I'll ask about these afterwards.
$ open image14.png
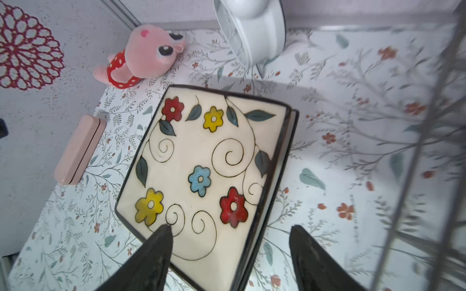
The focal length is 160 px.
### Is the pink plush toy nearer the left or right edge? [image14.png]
Left.

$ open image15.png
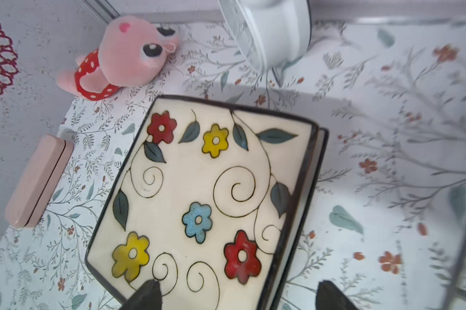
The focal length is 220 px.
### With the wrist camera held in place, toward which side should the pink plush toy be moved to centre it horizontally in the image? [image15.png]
Right.

